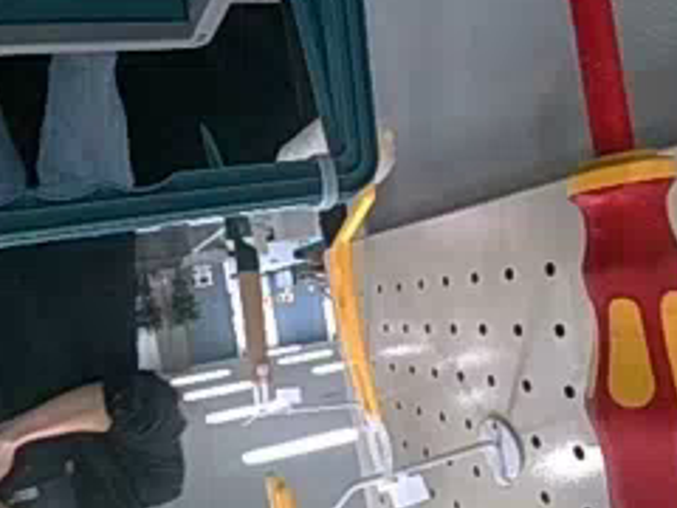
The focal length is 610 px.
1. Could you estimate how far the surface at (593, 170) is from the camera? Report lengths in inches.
Close to 6.2 in.
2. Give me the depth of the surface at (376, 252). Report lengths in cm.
Roughly 45.3 cm.
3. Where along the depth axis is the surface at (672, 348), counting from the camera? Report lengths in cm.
Depth: 15.1 cm.
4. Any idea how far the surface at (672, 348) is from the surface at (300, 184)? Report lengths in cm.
I'd say 10.2 cm.
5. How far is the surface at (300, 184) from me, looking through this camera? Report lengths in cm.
Its depth is about 17.5 cm.
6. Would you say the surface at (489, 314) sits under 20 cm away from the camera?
No
